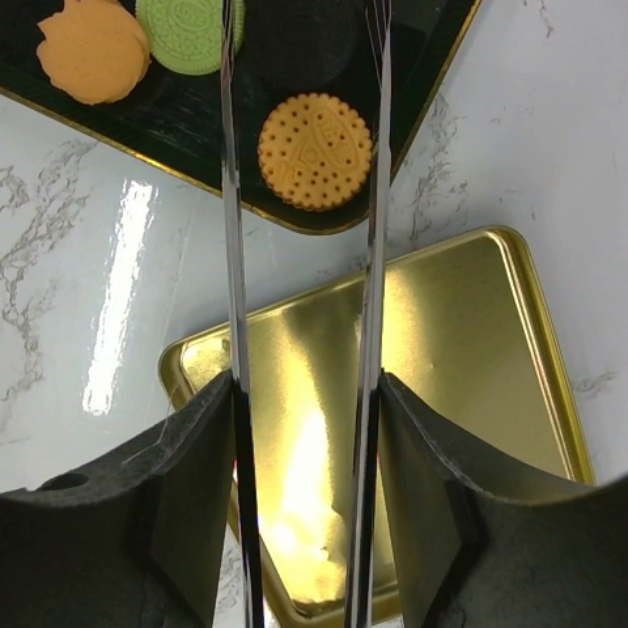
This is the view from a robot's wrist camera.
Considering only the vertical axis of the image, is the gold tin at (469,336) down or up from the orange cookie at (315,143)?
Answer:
down
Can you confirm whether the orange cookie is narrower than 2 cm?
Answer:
no
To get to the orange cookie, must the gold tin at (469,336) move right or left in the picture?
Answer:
left
